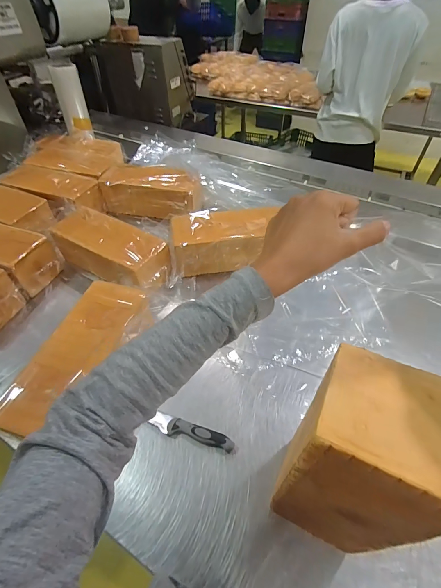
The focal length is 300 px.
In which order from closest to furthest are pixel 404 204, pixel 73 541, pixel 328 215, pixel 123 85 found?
1. pixel 73 541
2. pixel 328 215
3. pixel 404 204
4. pixel 123 85

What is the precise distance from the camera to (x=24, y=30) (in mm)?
1045

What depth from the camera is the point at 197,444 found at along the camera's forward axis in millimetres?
594

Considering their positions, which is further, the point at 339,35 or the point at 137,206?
the point at 339,35

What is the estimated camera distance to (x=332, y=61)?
1.49 meters

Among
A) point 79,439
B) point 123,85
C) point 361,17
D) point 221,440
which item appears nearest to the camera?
point 79,439

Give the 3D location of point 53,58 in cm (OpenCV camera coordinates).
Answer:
(-81.9, -115.4, 144.7)

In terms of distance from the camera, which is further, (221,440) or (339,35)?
(339,35)

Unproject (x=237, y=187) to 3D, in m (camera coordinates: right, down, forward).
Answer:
(0.065, -0.416, 1.158)

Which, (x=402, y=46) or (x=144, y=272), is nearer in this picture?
(x=144, y=272)

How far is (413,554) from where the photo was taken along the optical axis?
1.557ft

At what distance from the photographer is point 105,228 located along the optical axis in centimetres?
84.1

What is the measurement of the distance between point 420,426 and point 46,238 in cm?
93.2

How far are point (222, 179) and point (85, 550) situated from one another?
115.5cm

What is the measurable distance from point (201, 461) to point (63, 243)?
0.68m

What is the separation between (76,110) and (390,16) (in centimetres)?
142.7

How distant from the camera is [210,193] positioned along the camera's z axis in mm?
1131

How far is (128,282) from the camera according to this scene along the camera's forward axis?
0.79 m

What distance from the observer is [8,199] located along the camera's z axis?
99.5cm

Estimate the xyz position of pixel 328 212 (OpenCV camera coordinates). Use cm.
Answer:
(9.1, -6.9, 25.1)

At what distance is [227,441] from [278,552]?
18.1 centimetres

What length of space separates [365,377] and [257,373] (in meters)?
0.40

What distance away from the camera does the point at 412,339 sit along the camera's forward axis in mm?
744
